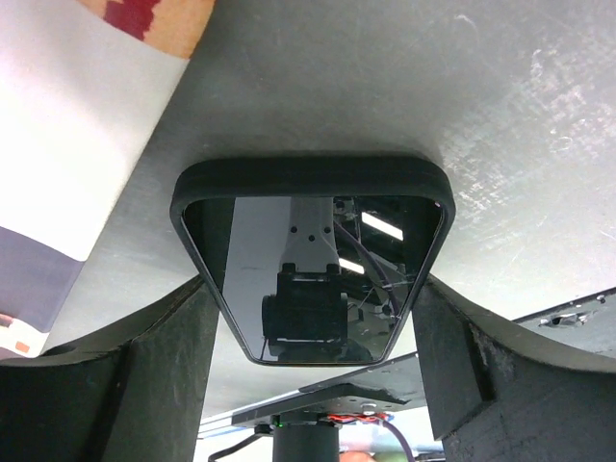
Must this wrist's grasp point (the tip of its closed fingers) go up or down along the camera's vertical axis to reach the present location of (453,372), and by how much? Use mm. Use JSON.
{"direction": "down", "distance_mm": 18}

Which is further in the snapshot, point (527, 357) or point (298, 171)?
point (298, 171)

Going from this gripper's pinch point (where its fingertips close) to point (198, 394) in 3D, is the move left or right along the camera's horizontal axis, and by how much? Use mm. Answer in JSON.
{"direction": "left", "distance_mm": 37}

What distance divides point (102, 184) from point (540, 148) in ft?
0.37

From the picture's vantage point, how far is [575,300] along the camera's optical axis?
170 mm

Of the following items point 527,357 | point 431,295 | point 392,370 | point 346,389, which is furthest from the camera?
point 346,389

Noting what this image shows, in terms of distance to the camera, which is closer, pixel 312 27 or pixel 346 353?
pixel 312 27

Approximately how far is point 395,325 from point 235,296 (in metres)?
0.07

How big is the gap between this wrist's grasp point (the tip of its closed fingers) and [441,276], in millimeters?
51

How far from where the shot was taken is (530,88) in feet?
0.26

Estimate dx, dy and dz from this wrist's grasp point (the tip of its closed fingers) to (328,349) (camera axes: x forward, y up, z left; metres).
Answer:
(0.024, -0.036, -0.006)

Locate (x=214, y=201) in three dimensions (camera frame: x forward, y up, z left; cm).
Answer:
(9.6, 0.8, 2.5)

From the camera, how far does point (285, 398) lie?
0.34 metres

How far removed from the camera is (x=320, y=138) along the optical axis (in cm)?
9.0

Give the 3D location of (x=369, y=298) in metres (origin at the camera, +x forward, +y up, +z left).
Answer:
(0.136, -0.024, -0.020)

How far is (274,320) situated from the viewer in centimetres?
15.1

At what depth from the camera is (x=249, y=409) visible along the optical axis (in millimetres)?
388

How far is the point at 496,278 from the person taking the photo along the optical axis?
151mm

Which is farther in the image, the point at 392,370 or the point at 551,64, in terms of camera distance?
the point at 392,370

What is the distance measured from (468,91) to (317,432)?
333mm

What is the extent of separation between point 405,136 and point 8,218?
0.12 meters

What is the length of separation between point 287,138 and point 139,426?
2.83 inches

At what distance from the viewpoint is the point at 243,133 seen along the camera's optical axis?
8.8 cm

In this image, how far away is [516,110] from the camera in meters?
0.08

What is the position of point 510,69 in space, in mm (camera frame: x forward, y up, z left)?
(75, 33, -40)

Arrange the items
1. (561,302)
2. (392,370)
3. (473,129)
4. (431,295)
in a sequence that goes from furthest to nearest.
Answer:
(392,370) → (561,302) → (431,295) → (473,129)

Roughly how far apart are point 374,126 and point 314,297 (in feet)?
0.23
